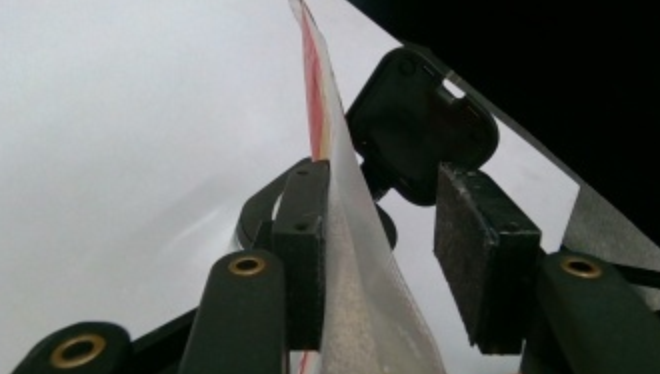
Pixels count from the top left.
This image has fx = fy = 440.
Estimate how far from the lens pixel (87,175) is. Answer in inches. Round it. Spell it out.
eleven inches

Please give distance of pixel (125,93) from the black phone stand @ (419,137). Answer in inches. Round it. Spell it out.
nine inches

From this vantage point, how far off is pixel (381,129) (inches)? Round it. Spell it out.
nine inches

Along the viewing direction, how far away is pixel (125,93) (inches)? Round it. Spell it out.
thirteen inches

